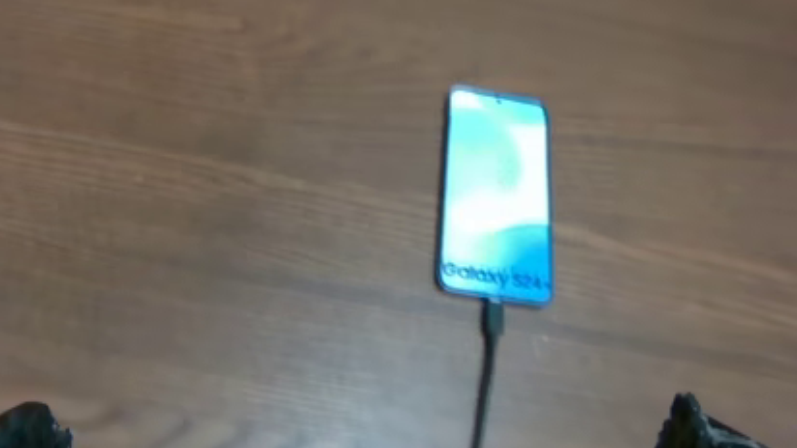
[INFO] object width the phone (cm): 7.4
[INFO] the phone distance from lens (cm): 39.9
